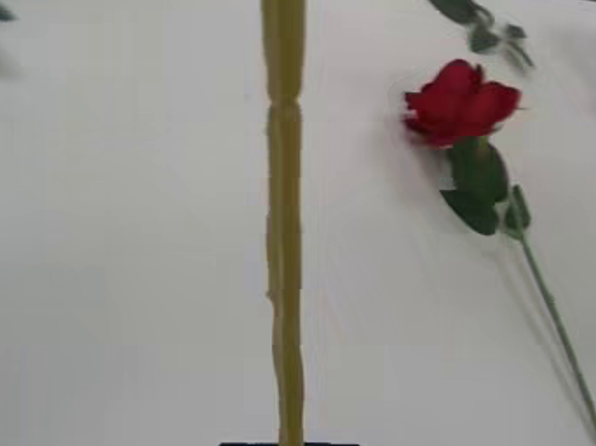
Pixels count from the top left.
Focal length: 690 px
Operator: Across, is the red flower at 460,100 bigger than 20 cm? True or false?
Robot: false
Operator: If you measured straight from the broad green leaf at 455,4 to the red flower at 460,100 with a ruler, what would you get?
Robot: Around 26.1 cm.
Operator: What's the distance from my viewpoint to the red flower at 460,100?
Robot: Approximately 53.6 cm.
